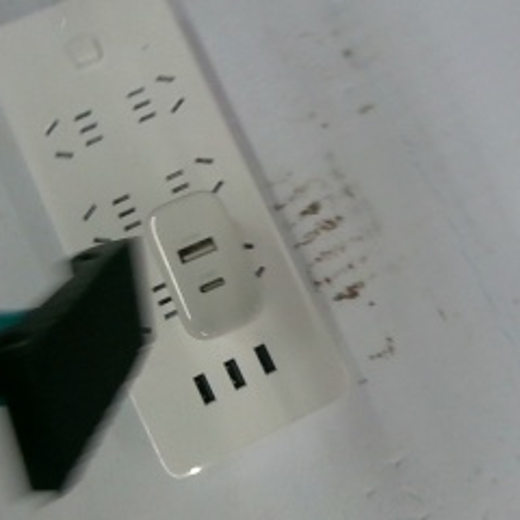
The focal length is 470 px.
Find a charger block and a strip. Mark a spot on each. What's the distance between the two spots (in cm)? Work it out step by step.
Charger block: at (202, 274), depth: about 20.0 cm
Strip: at (159, 206), depth: about 20.2 cm
Offset across the image: about 3.5 cm
Depth offset = 20.2 - 20.0 = 0.2 cm
Total distance = sqrt(offset across the image^2 + depth offset^2) = sqrt(3.5^2 + 0.2^2) = 3.5 cm
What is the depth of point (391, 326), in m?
0.232
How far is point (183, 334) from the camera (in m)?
0.198
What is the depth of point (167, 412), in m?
0.194
